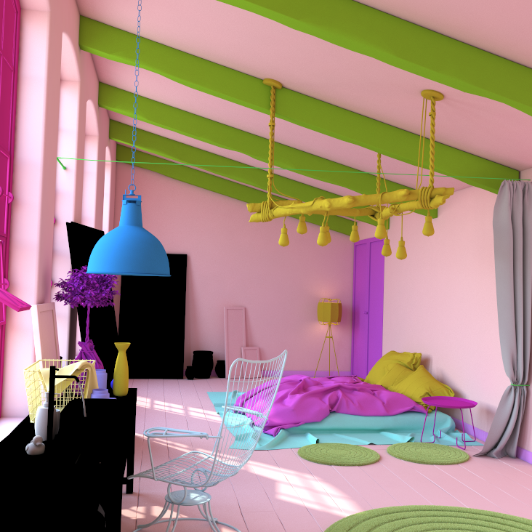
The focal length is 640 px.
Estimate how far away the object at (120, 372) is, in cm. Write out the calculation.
Endpoints: (121, 342), (119, 396)
Actual size ≈ 40.1 cm
Size in pixels = √((121 − 119)² + (396 − 342)²) = 54 px
Depth = focal length × actual size ÷ size in pixels = 640 × 40.1 ÷ 54 = 475.3 cm
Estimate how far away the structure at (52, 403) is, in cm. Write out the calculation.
Endpoints: (54, 366), (51, 441)
Actual size ≈ 38.7 cm
Size in pixels = √((54 − 51)² + (441 − 366)²) = 75 px
Depth = focal length × actual size ÷ size in pixels = 640 × 38.7 ÷ 75 = 330.2 cm
